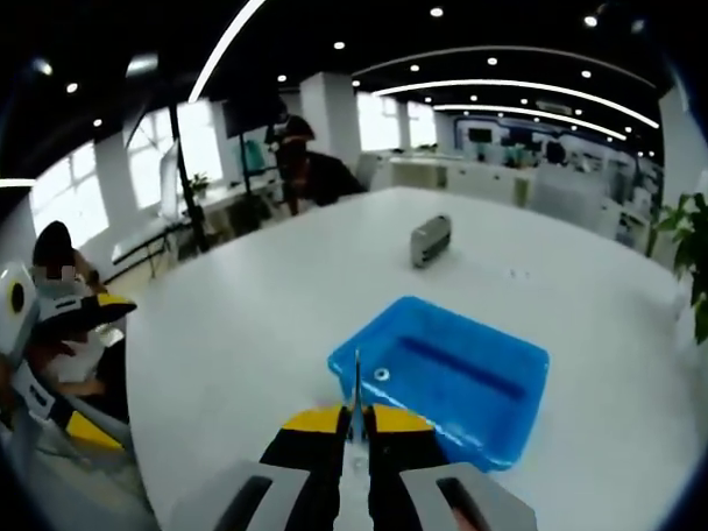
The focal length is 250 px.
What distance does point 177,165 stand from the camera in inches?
19.99

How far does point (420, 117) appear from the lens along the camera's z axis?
5.079m

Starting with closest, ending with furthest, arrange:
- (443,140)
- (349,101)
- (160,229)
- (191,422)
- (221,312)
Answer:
(191,422)
(221,312)
(160,229)
(349,101)
(443,140)

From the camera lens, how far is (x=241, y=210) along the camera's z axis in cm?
225.3

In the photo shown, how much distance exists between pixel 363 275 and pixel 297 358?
19.8 centimetres

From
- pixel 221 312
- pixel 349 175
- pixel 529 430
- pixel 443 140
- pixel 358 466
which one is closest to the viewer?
pixel 529 430

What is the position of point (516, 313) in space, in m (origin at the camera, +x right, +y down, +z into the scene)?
(0.233, 0.065, 0.293)

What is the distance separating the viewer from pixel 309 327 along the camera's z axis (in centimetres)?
31.5

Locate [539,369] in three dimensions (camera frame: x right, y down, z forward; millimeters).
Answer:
(164, 88, 157)

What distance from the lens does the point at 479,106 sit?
4312mm

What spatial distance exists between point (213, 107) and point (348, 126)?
2.222 meters

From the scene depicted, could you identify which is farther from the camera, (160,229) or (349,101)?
(349,101)

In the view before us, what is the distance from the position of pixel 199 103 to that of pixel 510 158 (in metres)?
5.630

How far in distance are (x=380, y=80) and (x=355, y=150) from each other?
69.34 inches

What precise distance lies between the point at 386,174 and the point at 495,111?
3991 mm

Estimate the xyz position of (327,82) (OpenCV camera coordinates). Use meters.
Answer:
(-0.386, -2.740, 2.903)

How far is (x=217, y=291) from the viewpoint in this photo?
42.1cm

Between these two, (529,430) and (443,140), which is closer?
(529,430)

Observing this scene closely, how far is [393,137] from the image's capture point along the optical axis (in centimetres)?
493.8

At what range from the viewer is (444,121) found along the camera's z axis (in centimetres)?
503.8

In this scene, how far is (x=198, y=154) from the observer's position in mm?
2981

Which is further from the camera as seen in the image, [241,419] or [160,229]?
[160,229]

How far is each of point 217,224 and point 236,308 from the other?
2504 mm
